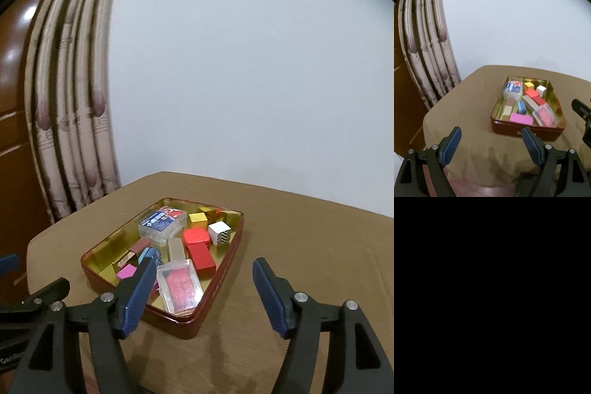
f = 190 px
[request] Is the table seen at x=328, y=248 or is the red insert seen at x=180, y=285 the farther one from the camera?
[reply] table
[request] Find the real distance, not the image one, between the table seen at x=328, y=248 and the red insert seen at x=180, y=285. (in cm) Number only.
[reply] 30.1
[request] Let me know the depth of the black-and-white cube seen at x=220, y=233. (in cm) Number only.
[reply] 32.0
[request] Please report the distance between the lens and the spot at pixel x=308, y=166. (in cm) Number only.
[reply] 51.1
[request] Is the spot at pixel x=267, y=106 out past 77cm from the camera?
[reply] No.
